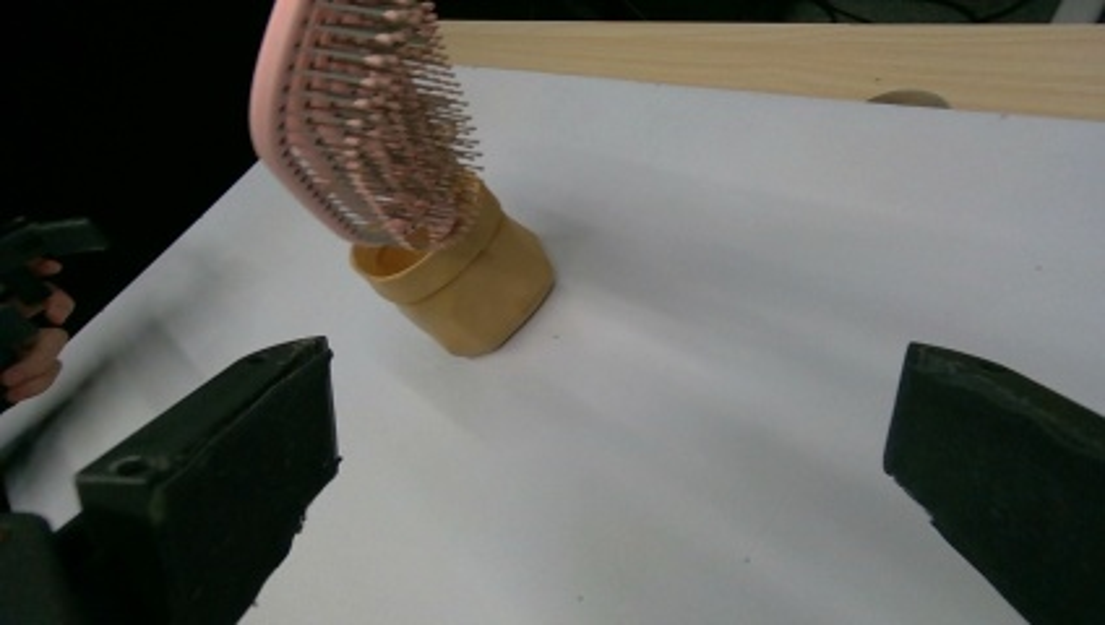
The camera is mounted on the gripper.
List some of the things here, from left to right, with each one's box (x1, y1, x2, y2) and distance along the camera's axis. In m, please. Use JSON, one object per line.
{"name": "pink hairbrush", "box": [250, 0, 552, 357], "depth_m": 0.147}
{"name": "tan cup", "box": [352, 182, 555, 357], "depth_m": 0.282}

